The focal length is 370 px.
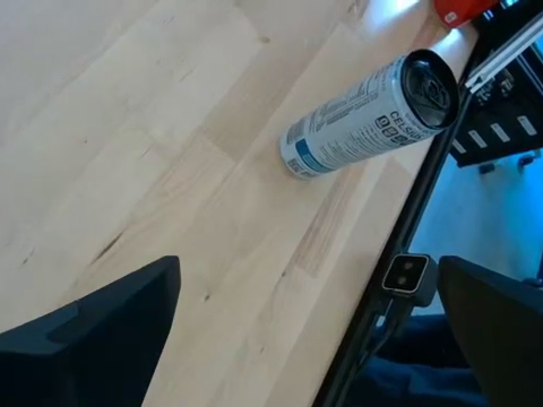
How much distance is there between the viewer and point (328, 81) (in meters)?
0.402

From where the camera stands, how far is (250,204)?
33.7 cm

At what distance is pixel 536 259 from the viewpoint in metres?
2.042

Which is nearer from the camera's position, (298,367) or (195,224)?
(195,224)

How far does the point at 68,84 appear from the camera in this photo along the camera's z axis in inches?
10.98

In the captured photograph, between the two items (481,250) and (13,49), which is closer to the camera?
(13,49)

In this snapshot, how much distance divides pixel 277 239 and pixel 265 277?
38 mm

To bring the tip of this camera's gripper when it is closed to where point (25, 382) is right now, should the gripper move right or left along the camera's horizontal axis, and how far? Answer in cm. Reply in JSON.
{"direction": "left", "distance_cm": 4.4}

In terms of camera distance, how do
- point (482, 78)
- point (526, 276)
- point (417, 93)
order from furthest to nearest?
point (526, 276) → point (482, 78) → point (417, 93)

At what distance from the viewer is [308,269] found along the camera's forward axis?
0.356 meters

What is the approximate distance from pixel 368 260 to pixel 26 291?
1.015 feet

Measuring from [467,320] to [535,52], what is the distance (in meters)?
0.692

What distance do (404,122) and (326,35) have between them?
22.4cm

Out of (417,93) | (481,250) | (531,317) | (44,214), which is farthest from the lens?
(481,250)

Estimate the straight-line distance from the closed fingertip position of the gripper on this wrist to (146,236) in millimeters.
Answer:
211

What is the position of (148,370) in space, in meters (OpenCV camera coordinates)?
(-0.030, 0.040, 0.087)

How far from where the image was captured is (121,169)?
0.945 ft

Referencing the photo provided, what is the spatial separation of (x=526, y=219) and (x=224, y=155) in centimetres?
227.3

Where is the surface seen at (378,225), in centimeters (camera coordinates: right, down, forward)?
(11.9, 2.5, 40.9)

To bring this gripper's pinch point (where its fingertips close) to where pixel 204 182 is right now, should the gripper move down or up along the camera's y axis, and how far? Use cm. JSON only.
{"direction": "up", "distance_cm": 3.8}

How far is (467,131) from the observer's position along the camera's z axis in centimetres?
70.5

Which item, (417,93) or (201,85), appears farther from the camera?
(201,85)

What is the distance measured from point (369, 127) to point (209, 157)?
0.464ft

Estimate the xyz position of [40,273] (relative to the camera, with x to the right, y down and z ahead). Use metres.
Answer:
(-0.162, 0.049, 0.253)

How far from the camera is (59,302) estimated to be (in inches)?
10.08

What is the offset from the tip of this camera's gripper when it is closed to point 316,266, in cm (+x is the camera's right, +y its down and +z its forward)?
(3.4, 4.2, 25.3)

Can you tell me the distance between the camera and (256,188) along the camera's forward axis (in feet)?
1.122
